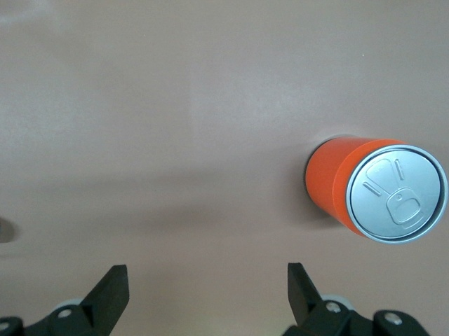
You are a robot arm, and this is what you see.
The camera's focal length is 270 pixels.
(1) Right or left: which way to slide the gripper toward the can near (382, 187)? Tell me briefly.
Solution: Relative to my fingers, the can near (382, 187) is on my right.
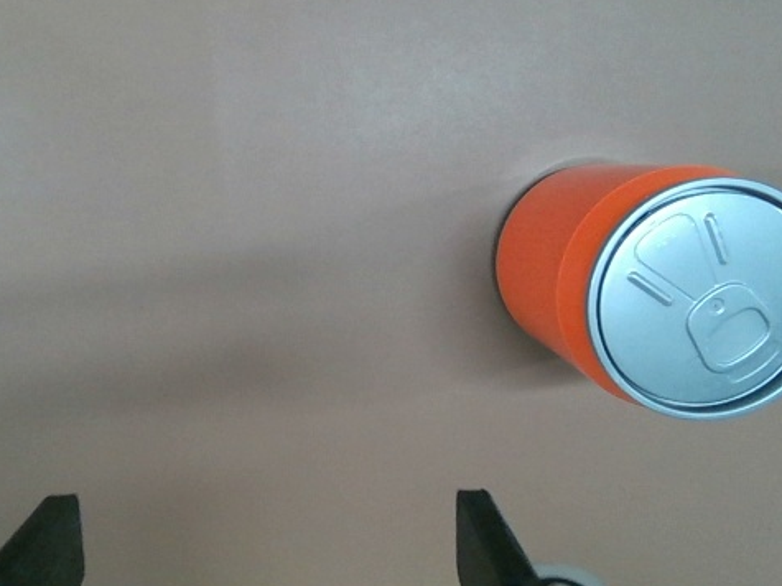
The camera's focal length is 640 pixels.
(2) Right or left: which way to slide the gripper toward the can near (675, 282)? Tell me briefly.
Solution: Relative to my fingers, the can near (675, 282) is on my right.
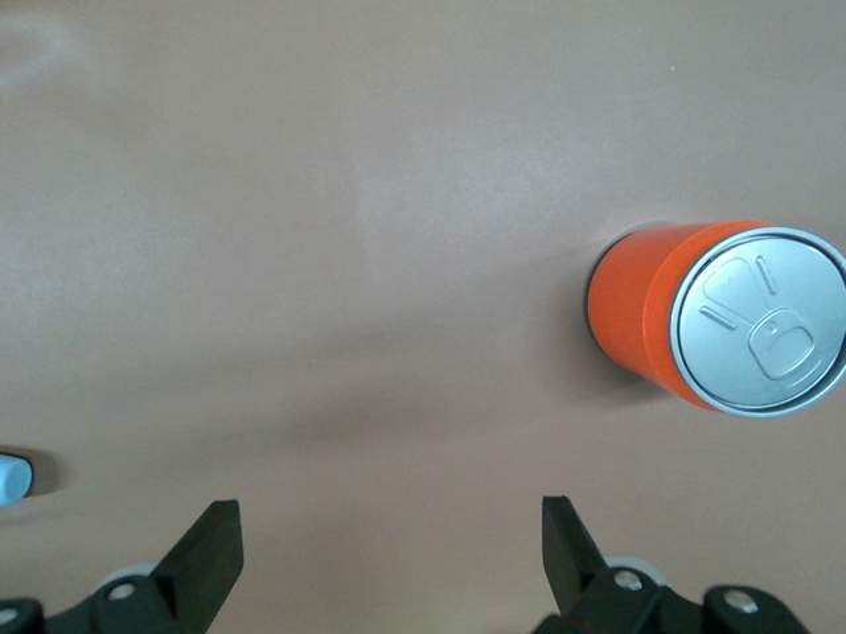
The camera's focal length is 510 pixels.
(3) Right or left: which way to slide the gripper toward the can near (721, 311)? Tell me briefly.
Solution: Relative to my fingers, the can near (721, 311) is on my right.
